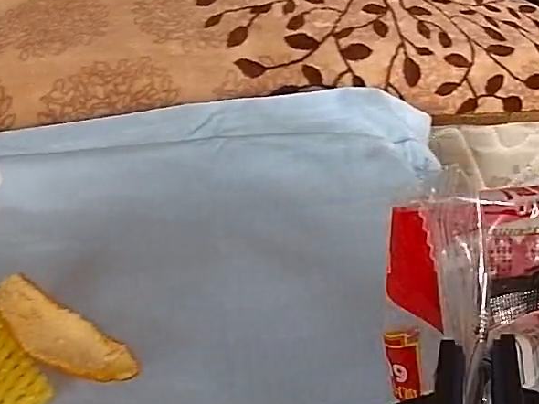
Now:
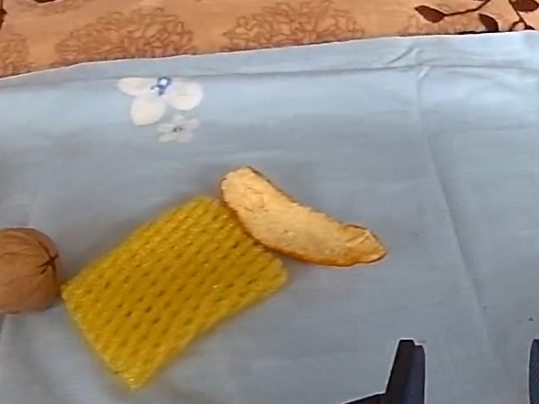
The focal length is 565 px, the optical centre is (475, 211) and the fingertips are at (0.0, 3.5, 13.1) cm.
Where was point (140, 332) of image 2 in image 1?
out of view
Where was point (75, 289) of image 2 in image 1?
out of view
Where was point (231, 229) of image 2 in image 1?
[4, 340]
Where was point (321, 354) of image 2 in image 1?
out of view
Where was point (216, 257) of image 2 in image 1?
out of view
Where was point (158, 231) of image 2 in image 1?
out of view
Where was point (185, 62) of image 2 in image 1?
out of view
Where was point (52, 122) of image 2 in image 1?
out of view
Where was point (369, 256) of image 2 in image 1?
[123, 374]
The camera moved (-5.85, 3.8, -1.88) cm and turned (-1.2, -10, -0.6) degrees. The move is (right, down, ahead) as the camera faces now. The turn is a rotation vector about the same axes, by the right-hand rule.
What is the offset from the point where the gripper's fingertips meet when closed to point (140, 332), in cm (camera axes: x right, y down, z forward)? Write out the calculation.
In image 1: out of view, so can't triangulate
Estimated depth ≈ 16.7 cm
Right of the camera ≈ -11.6 cm
Down from the camera ≈ 4.2 cm
From the fingertips = (right, down, depth) - fingertips = (-11.6, 4.2, 16.7) - (0.0, 3.5, 13.1) = (-11.6, 0.7, 3.6) cm
If I closed now, would that point be between the fingertips? no
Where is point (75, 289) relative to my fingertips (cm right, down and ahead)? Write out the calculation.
In image 1: out of view, so can't triangulate
Estimated depth ≈ 16.8 cm
Right of the camera ≈ -14.7 cm
Down from the camera ≈ 2.9 cm
From the fingertips = (right, down, depth) - fingertips = (-14.7, 2.9, 16.8) - (0.0, 3.5, 13.1) = (-14.7, -0.6, 3.7) cm
If I closed now, would that point be between the fingertips? no
